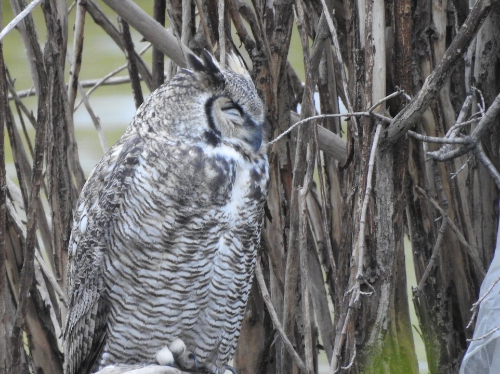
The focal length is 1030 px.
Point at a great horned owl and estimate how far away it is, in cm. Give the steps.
Position in the image: (171, 227)
Edges: (129, 362), (228, 58)
Size in the image = sqrt((228 - 129)^2 + (362 - 58)^2) = 320 px
True size: about 42.0 cm
Distance = focal length * true size / size in the image = 1030 * 42.0 / 320 = 135.2 cm
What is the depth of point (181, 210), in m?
1.300
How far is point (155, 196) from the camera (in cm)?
129.9
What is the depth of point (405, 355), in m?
1.379
